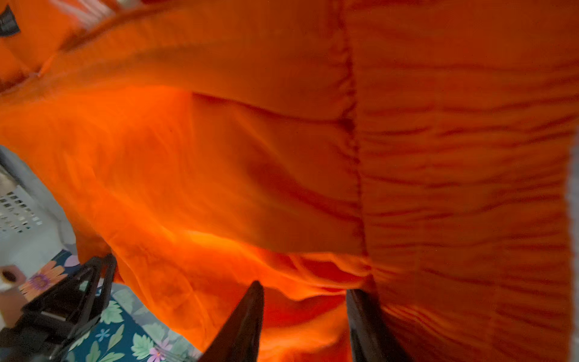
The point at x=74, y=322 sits 0.271m from the camera.
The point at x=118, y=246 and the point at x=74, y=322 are 0.187m apart.
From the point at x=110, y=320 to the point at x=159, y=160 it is 0.836m.
